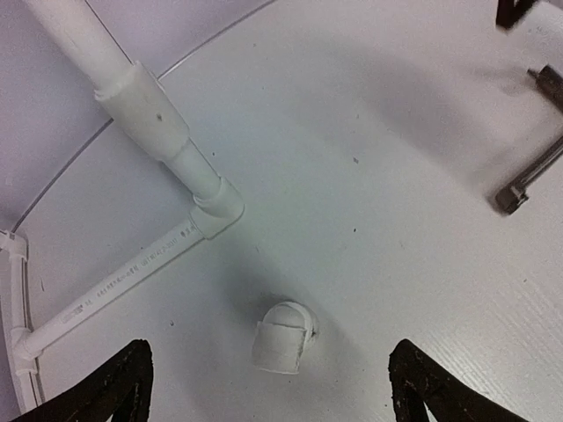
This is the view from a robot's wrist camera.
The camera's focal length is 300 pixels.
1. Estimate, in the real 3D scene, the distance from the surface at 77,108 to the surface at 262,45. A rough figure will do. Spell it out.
Fourteen inches.
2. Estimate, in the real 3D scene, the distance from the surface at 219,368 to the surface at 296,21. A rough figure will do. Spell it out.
Nineteen inches.
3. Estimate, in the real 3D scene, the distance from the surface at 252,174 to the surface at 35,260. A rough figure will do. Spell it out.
Fifteen inches.
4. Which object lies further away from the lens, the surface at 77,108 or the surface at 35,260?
The surface at 77,108.
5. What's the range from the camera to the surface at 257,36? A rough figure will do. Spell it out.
Seventeen inches.
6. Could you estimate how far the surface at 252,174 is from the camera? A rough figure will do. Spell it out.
Twelve inches.
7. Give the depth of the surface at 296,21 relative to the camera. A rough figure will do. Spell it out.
Sixteen inches.
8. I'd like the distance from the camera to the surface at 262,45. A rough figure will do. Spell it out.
Sixteen inches.
